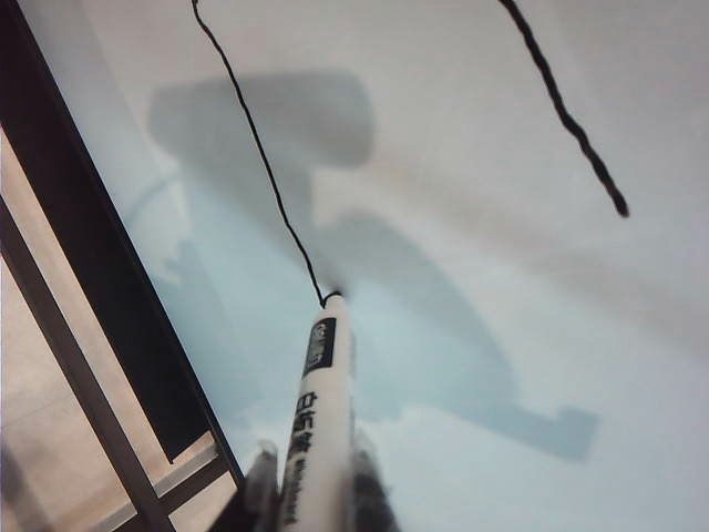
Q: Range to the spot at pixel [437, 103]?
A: Around 5.3 inches.
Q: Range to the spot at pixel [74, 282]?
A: Around 12.1 inches.
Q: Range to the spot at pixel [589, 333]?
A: Around 5.1 inches.
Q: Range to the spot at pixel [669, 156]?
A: Around 4.0 inches.
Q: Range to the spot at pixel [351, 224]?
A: Around 6.9 inches.
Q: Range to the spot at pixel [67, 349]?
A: Around 26.3 inches.
